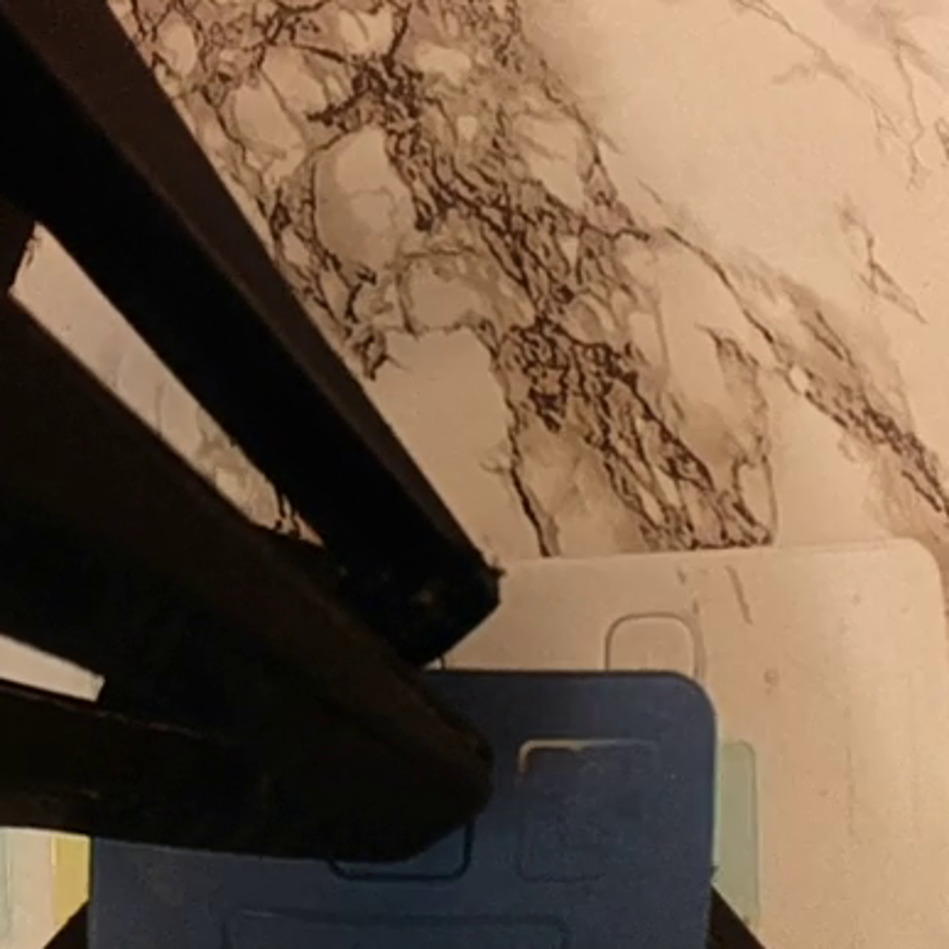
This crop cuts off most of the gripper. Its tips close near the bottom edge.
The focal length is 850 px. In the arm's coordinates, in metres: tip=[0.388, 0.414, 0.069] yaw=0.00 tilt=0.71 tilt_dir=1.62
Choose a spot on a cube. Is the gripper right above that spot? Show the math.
Cube: pixel (577, 903)
Going straight down, the gripper lands at: (370, 933)
Error right in the picture: about 0.020 m
Error up in the picture: about 0.009 m
Picture right, in the arm's axes = (cos(yaw), sin(yaw)) = (cos(0.00), sin(0.00)) = (1.000, 0.000)
Picture up, in the arm's axes = (-sin(yaw), cos(yaw)) = (0.000, 1.000)
Move = error right * picture right + error up * picture up = 0.020 * (1.000, 0.000) + 0.009 * (0.000, 1.000) = (0.020, 0.009) m
Goal = tip + move = (0.388, 0.414) + (0.020, 0.009) = (0.408, 0.423) m
Distance to move = sqrt(0.020^2 + 0.009^2) = 0.022 m
Lined up (within 0.02 m)? 0.022 >= 0.02, so no
